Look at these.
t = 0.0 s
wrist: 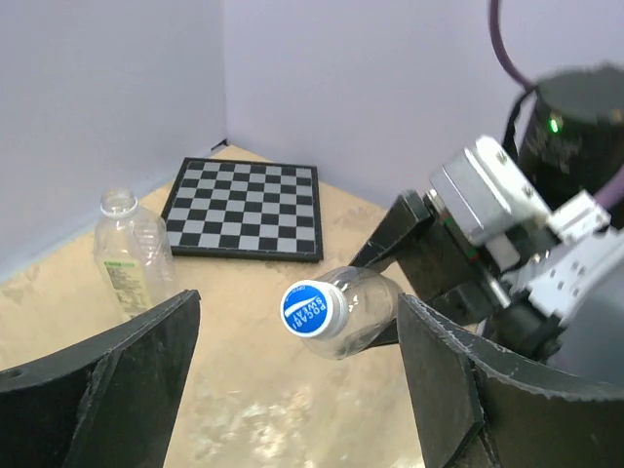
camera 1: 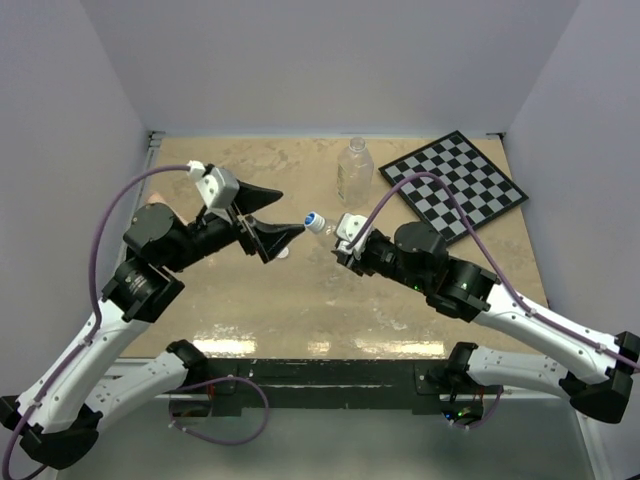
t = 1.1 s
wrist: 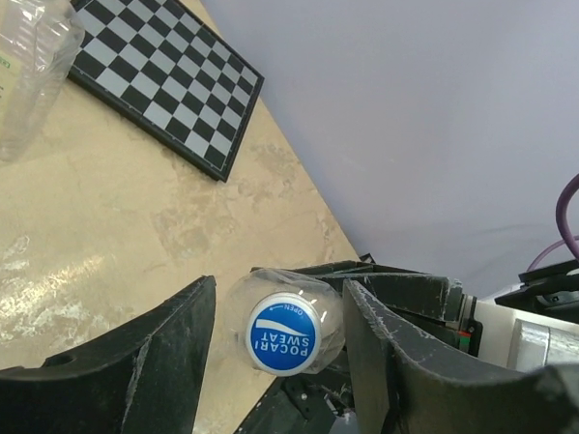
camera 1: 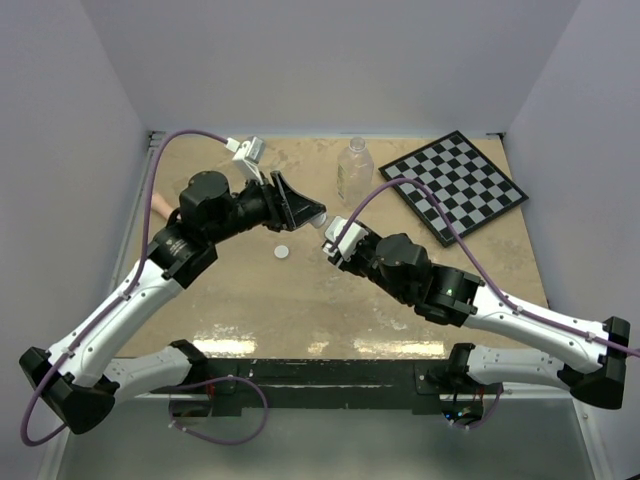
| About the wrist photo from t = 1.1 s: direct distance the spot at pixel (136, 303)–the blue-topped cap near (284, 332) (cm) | 37.4 |
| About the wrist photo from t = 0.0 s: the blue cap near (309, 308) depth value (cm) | 19.1 |
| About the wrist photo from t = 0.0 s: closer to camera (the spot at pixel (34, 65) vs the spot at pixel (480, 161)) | spot at pixel (480, 161) |
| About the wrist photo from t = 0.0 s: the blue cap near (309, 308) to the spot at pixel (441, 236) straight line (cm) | 9.3 |
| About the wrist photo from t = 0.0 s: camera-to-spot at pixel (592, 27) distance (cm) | 54.9 |
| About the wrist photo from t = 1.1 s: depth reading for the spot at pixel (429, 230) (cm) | 74.6 |
